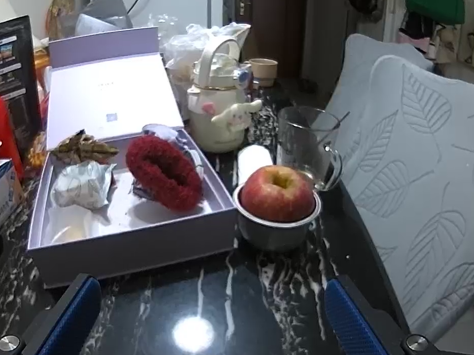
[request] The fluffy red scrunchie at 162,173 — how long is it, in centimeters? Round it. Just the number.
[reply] 11
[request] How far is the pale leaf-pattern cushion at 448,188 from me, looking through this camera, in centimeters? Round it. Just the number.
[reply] 35
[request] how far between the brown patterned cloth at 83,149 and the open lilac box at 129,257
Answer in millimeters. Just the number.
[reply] 173
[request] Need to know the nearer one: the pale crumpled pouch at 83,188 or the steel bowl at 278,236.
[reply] steel bowl
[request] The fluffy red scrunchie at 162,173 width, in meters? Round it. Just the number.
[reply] 0.06
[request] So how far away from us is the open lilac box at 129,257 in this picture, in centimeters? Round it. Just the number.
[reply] 31
